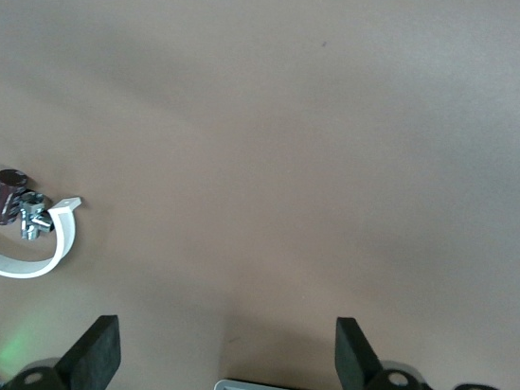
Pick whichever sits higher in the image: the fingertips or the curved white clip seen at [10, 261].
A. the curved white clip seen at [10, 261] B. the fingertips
A.
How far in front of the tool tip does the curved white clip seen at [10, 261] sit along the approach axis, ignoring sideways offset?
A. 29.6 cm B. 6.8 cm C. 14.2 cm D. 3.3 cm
A.
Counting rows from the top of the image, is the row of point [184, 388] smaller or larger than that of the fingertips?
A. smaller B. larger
B.
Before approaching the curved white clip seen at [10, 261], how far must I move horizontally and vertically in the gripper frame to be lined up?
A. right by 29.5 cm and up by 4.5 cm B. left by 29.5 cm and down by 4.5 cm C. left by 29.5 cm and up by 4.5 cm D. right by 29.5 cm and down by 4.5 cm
B.
